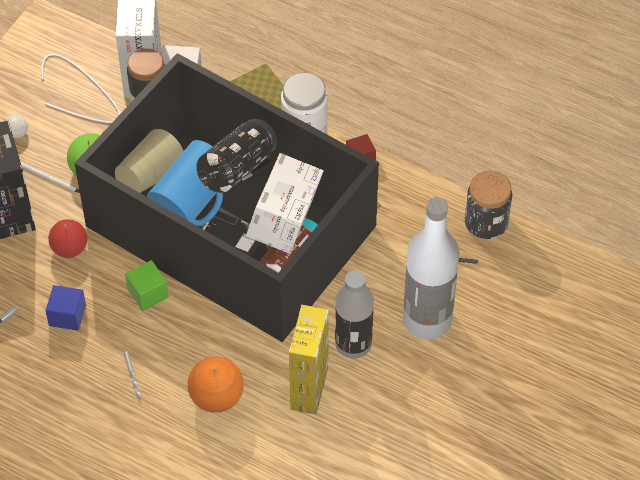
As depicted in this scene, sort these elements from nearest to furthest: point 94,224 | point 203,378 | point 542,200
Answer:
point 203,378, point 94,224, point 542,200

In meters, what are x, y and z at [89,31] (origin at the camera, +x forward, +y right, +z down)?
(3.261, -0.393, -0.355)

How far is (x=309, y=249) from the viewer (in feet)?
9.23

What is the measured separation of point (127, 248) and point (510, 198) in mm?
603

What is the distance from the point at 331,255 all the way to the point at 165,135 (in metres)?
0.33

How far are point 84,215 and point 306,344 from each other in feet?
1.61

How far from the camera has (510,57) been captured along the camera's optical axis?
4084 millimetres

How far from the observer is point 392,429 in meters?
2.83

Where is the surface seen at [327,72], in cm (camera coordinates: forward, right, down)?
(406.1, 1.6, -35.6)

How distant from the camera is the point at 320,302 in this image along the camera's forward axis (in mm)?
2956

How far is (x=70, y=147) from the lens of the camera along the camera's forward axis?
305.1 cm

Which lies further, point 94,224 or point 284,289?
point 94,224

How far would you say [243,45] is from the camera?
13.462 feet

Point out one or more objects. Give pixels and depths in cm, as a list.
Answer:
- bottle (354,317): 280.1 cm
- cup (149,160): 296.2 cm

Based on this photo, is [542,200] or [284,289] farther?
[542,200]

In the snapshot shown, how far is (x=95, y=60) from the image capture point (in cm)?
322.6

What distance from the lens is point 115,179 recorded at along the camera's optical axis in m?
2.88

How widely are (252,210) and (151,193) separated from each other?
198mm
